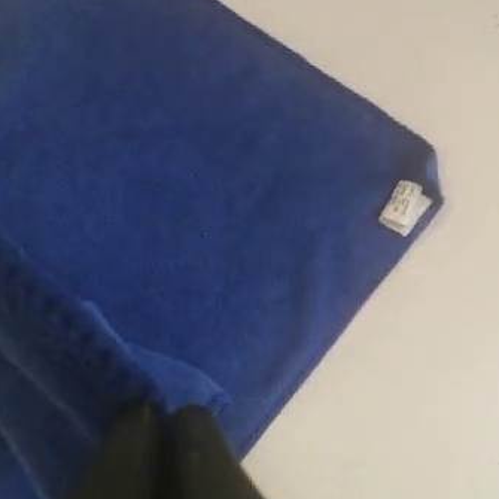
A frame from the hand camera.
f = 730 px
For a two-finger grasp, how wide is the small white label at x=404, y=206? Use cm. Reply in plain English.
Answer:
The small white label at x=404, y=206 measures 1.9 cm across.
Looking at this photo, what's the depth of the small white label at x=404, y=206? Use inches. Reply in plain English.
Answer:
The z-distance from the camera to the small white label at x=404, y=206 is 15.8 in.
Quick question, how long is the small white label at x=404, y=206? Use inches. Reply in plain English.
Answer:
In real life, the small white label at x=404, y=206 is about 1.2 in long.
